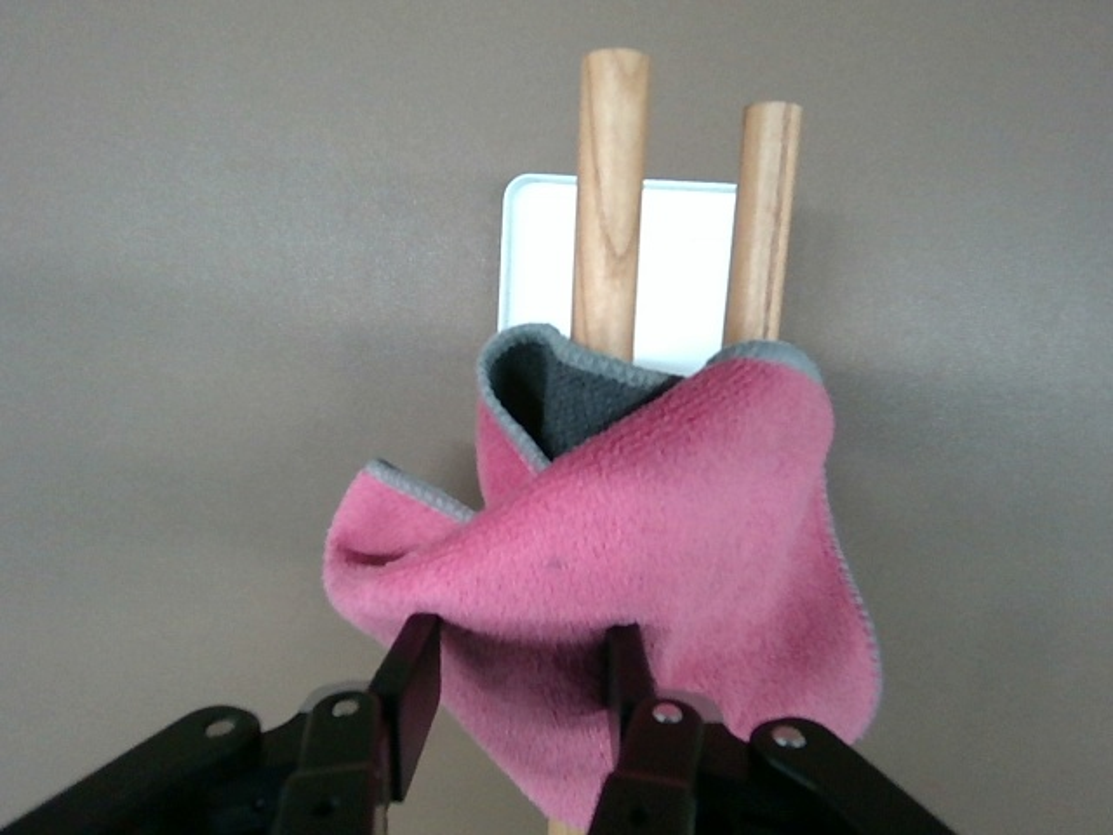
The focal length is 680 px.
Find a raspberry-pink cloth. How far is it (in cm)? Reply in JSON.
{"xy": [654, 500], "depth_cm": 14.8}
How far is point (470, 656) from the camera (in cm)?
16.0
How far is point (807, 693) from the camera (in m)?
0.19
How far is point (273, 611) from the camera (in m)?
0.30
